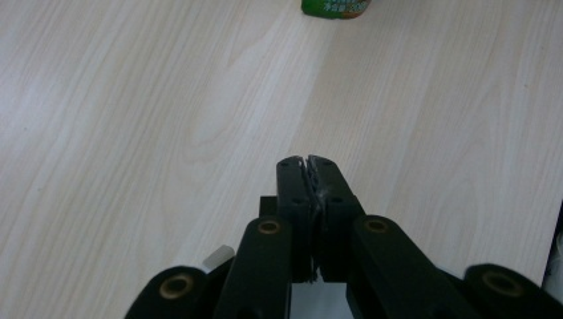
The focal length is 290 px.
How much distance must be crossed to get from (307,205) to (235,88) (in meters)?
0.163

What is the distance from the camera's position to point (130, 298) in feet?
0.669

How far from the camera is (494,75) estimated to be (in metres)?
0.214

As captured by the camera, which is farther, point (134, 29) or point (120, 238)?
point (134, 29)

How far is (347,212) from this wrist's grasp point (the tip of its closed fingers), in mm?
35

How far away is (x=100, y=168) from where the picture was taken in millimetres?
220

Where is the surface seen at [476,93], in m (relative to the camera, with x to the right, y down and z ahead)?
(0.145, -0.049, 0.213)

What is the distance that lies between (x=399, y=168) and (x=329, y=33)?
11.6cm

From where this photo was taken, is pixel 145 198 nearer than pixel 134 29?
Yes

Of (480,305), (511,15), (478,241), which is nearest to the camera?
(480,305)

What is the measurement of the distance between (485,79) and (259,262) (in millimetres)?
234

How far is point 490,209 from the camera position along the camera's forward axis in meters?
0.200

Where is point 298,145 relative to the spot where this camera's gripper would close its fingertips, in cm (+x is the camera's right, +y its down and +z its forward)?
(0.3, -1.8, 10.1)

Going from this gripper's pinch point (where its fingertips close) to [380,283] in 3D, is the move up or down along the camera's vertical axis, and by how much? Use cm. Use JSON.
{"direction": "down", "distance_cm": 1.7}

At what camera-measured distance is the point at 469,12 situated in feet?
0.731

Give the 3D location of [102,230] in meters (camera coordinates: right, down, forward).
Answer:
(-0.133, 0.053, 0.213)

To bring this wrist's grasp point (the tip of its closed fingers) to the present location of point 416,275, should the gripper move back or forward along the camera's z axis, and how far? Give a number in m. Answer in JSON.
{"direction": "back", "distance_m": 0.057}

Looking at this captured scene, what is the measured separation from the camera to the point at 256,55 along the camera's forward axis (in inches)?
8.93

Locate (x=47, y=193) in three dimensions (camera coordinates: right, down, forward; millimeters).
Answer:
(-180, 26, 219)

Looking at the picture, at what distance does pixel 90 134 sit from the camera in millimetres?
225

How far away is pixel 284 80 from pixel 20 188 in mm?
221

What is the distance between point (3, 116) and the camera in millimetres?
232

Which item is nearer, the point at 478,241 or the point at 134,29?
the point at 478,241

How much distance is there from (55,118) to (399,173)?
27.0cm

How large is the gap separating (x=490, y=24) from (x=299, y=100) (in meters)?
0.159

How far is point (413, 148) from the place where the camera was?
0.209 metres

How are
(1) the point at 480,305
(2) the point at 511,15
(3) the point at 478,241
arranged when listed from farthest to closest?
(2) the point at 511,15, (3) the point at 478,241, (1) the point at 480,305
